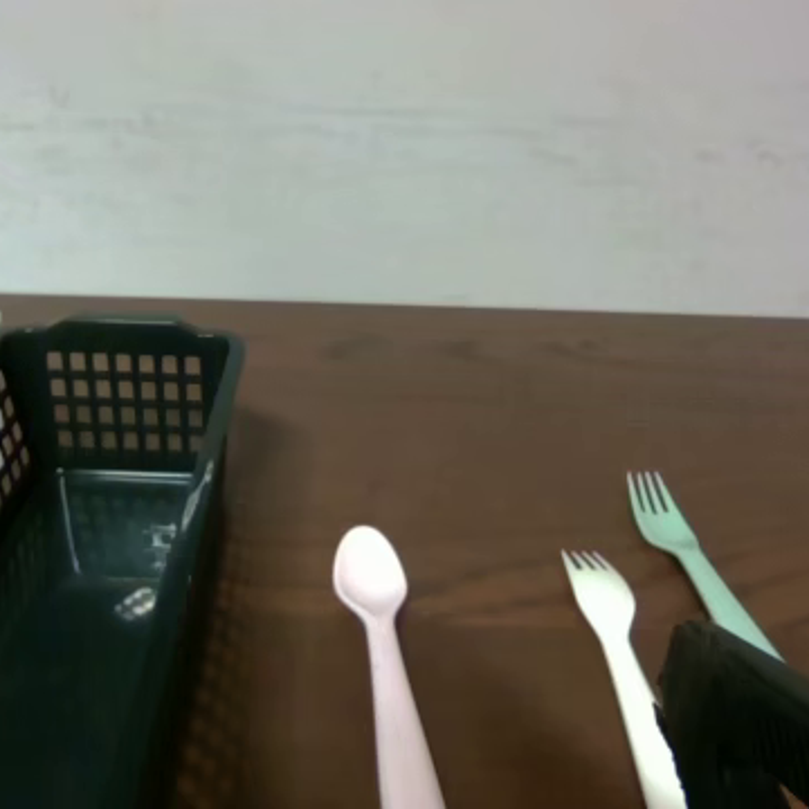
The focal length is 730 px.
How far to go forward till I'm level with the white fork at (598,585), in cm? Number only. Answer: 20.0
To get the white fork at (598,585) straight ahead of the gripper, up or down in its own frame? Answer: down
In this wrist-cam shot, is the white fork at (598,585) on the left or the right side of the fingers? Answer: right
